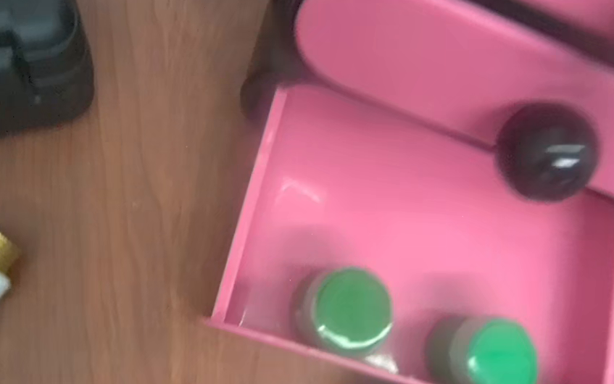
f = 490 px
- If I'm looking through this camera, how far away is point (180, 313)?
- about 8.2 inches
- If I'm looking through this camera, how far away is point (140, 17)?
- about 9.6 inches
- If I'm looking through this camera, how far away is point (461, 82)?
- about 6.1 inches
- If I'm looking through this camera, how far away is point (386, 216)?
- about 9.6 inches
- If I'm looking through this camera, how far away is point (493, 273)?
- about 10.0 inches
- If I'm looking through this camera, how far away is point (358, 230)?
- about 9.4 inches
